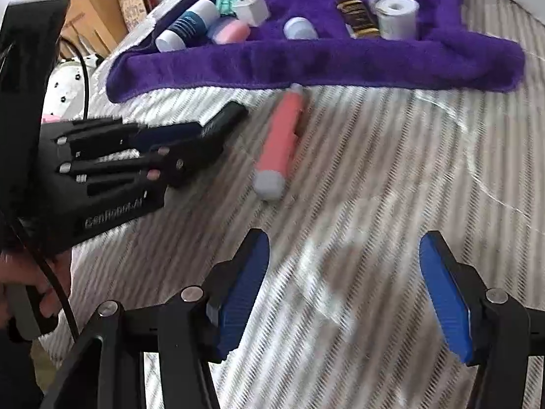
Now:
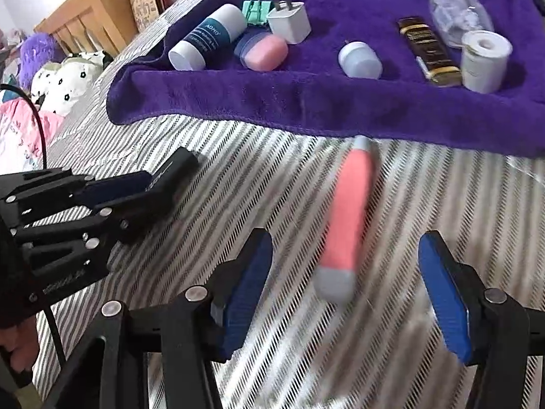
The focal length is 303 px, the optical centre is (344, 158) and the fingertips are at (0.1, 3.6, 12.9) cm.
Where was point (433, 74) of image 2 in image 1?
[357, 34]
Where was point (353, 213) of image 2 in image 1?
[282, 136]
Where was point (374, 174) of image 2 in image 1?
[304, 111]
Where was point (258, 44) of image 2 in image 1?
[226, 27]
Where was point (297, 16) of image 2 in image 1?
[257, 4]
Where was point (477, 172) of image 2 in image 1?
[386, 104]
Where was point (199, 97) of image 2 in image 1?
[180, 72]
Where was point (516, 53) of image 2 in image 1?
[432, 14]
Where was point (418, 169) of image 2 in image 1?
[339, 105]
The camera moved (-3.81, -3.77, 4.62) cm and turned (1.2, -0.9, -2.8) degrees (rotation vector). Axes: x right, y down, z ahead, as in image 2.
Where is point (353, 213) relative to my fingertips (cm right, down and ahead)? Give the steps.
Match in image 1: (282, 136)
Lens distortion: small
Without the rotation = (282, 136) rotated by (-1.2, 0.9, 2.8) degrees = (288, 140)
Disparity in y = 140 - 213 = -73 px
Pixels from centre = 140 - 158 = -18 px
Depth = (focal length · move down - pixels from centre · move ahead) / disparity = (303 · (-3.77) - (-18) · 4.62) / (-73) = (-1142.31 - (-83.16)) / (-73) = -1059.15 / (-73) = 14.5 cm
Right of the camera = (x - centre x) · depth / focal length = (353 - 344) · 14.5 / 303 = 0.4 cm
Down from the camera = (y - centre y) · depth / focal length = (213 - 158) · 14.5 / 303 = 2.6 cm
From the fingertips = (right, down, depth) - fingertips = (0.4, 2.6, 14.5) - (0.1, 3.6, 12.9) = (0.3, -1.0, 1.6) cm
Between the fingers? no
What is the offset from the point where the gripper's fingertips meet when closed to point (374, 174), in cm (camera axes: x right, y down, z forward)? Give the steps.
Match in image 1: (304, 111)
Lens distortion: small
Without the rotation = (304, 111) rotated by (-1.2, 0.9, 2.8) degrees = (311, 116)
Disparity in x = 311 - 374 = -63 px
Pixels from centre = 311 - 344 = -33 px
Depth = (focal length · move right - pixels from centre · move ahead) / disparity = (303 · (-3.81) - (-33) · 4.62) / (-63) = (-1154.43 - (-152.46)) / (-63) = -1001.97 / (-63) = 15.9 cm
Right of the camera = (x - centre x) · depth / focal length = (374 - 344) · 15.9 / 303 = 1.6 cm
Down from the camera = (y - centre y) · depth / focal length = (174 - 158) · 15.9 / 303 = 0.8 cm
From the fingertips = (right, down, depth) - fingertips = (1.6, 0.8, 15.9) - (0.1, 3.6, 12.9) = (1.5, -2.8, 3.0) cm
Between the fingers? no
